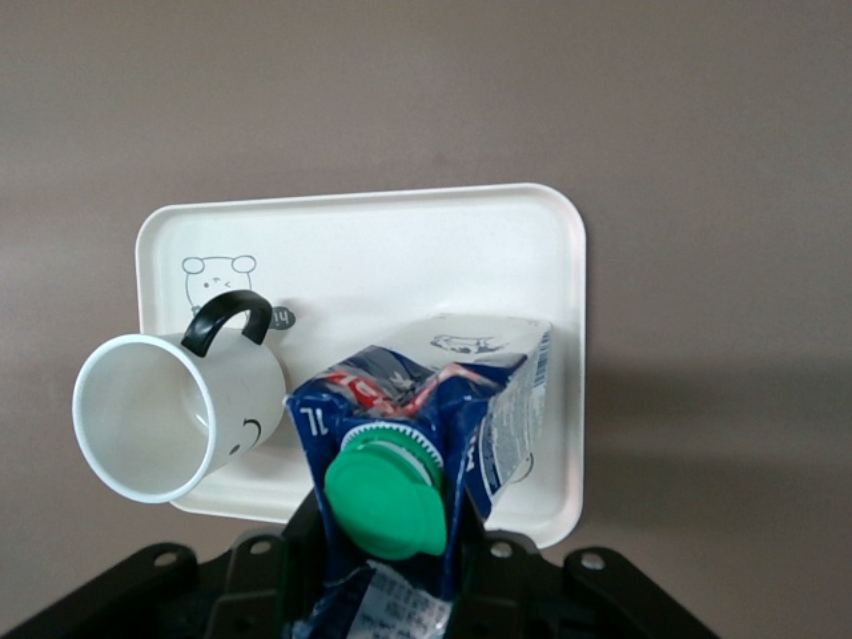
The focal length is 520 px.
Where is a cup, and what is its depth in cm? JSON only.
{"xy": [169, 406], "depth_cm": 34.8}
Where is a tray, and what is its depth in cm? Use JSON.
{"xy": [350, 266], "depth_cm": 33.4}
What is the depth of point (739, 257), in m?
0.282
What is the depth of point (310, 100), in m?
0.333
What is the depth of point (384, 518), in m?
0.130
